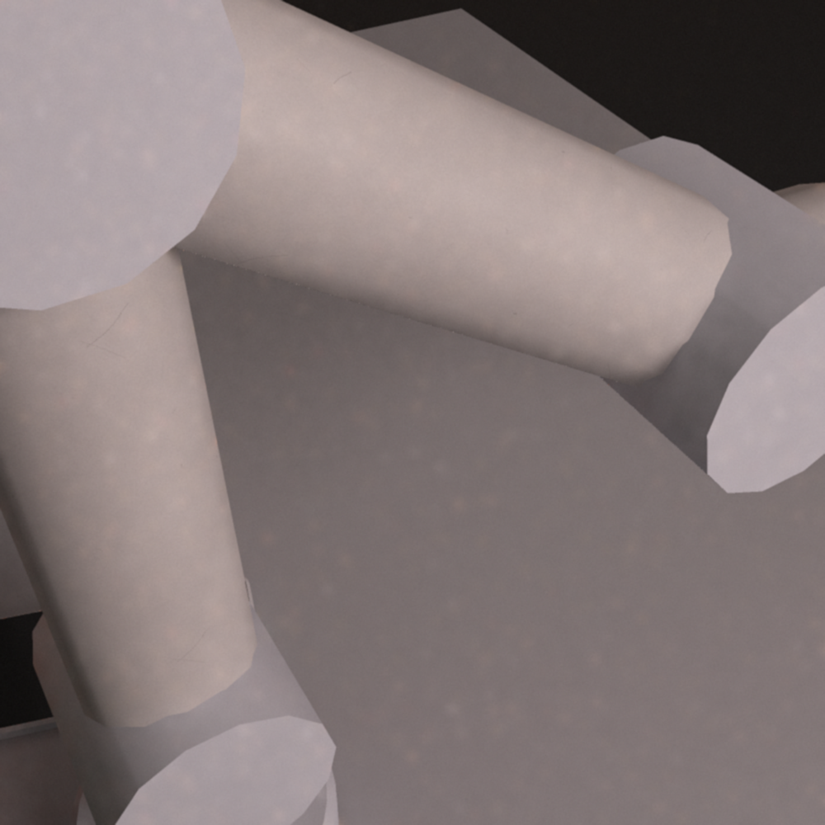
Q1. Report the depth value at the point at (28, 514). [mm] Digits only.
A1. 314

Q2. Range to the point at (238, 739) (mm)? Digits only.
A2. 385

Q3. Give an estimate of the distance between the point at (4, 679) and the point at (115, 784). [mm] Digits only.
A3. 212

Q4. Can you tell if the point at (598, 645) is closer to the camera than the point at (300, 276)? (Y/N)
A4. N

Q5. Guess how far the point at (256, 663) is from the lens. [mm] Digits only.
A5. 408

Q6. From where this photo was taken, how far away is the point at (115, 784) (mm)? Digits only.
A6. 381

